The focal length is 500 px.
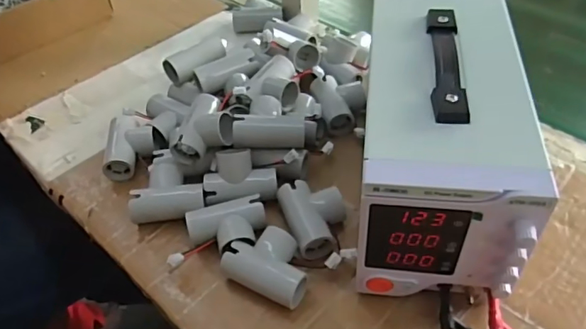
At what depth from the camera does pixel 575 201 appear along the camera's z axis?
0.497 metres

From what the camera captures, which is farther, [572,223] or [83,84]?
[83,84]

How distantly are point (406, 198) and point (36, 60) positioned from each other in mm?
643

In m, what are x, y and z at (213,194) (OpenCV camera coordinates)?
(-0.080, 0.030, 0.502)

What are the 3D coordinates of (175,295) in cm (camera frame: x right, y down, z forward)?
(-10.7, 12.0, 45.8)

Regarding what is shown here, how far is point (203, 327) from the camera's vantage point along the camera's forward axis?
17.04 inches

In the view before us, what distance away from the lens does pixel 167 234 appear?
0.503 meters

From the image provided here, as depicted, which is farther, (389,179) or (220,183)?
(220,183)

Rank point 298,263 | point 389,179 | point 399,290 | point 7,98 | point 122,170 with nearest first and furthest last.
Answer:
point 389,179 → point 399,290 → point 298,263 → point 122,170 → point 7,98

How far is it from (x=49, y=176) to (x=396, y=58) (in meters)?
0.406

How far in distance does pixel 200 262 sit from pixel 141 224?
0.269 feet

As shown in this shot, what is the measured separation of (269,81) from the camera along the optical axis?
0.563 meters

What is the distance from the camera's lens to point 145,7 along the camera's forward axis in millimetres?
839

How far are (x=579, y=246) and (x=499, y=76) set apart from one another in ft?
0.613

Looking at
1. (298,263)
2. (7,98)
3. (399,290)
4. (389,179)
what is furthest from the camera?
(7,98)

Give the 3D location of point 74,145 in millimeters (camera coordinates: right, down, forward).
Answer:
(-264, -24, 605)

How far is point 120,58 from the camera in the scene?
0.736m

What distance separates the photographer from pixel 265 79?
22.37 inches

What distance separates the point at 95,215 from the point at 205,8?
44.0 centimetres

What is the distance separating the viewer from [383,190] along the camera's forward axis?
1.104 feet

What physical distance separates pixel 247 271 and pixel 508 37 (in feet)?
1.007

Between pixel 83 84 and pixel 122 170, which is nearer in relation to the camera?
pixel 122 170

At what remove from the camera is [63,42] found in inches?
30.72
